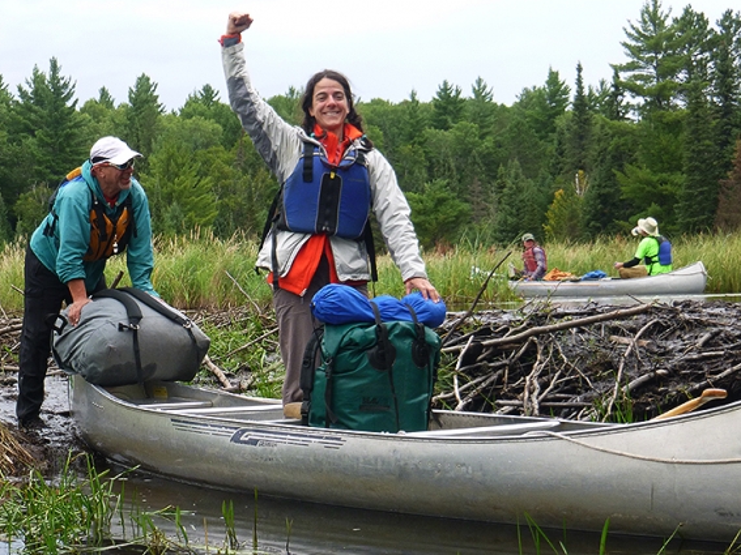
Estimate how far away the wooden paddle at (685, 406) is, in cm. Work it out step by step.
Edge pixels: (651, 420), (726, 390)
True size ≈ 33.6 cm
Size in pixels = √((726 − 651)² + (420 − 390)²) = 81 px
Focal length ≈ 1020 px
Distance from the camera = focal length × true size / size in pixels = 1020 × 33.6 / 81 = 423.1 cm
